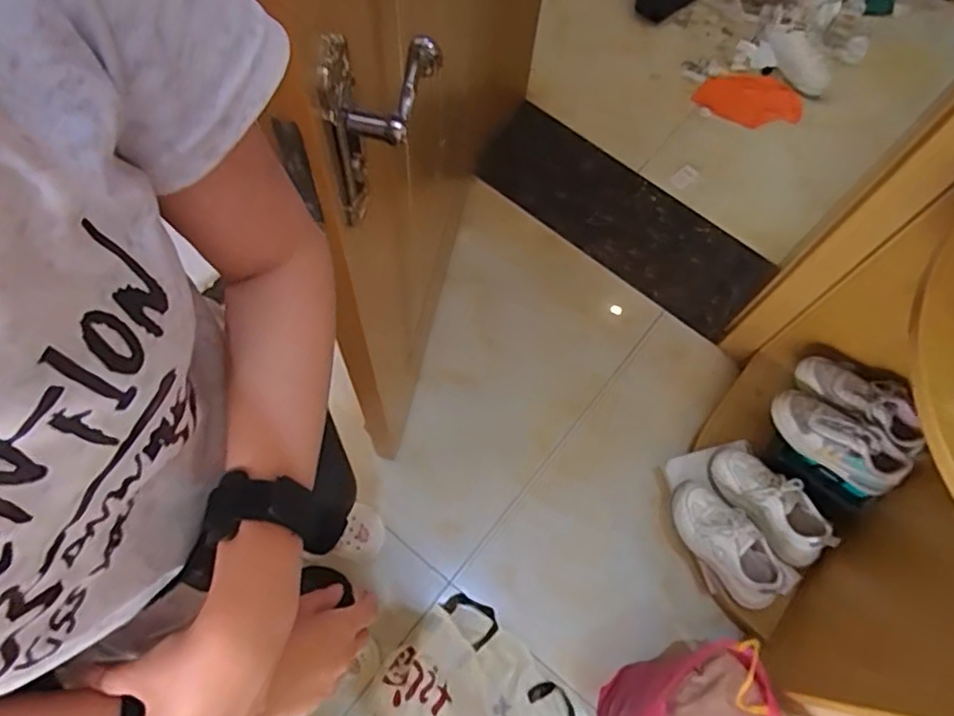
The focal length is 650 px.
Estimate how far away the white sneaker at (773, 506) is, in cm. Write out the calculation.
Opposite edges: (720, 448), (821, 555)
True span parallel to the image plane ≈ 26.8 cm
Span in the image = √((821 - 720)² + (555 - 448)²) = 147 px
Distance from the camera = focal length × true span / span in the image = 650 × 26.8 / 147 = 118.5 cm
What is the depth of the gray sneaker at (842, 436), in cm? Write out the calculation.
Opposite edges: (775, 396), (899, 484)
True span parallel to the image plane ≈ 27.0 cm
Span in the image = √((899 - 775)² + (484 - 396)²) = 152 px
Distance from the camera = focal length × true span / span in the image = 650 × 27.0 / 152 = 115.5 cm
